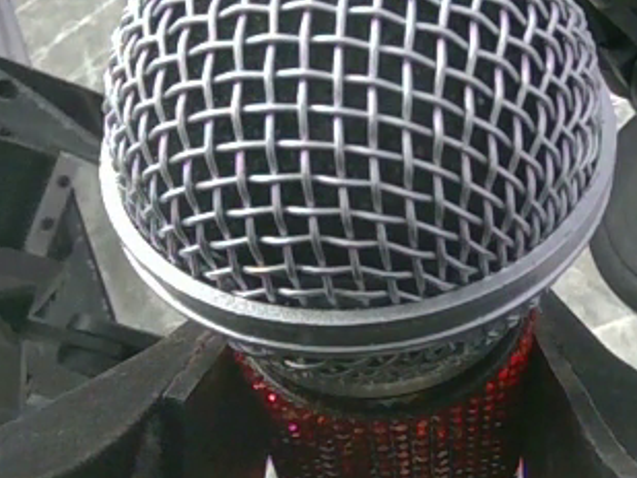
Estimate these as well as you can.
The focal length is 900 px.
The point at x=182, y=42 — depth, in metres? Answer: ~0.081 metres
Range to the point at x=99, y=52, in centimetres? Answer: ~72.9 centimetres
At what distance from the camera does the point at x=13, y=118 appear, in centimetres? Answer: ~35.7 centimetres
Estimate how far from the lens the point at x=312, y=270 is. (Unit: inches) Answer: ~3.1 inches
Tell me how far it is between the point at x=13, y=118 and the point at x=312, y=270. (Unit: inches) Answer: ~12.0 inches
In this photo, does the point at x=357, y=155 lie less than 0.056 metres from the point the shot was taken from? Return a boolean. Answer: false
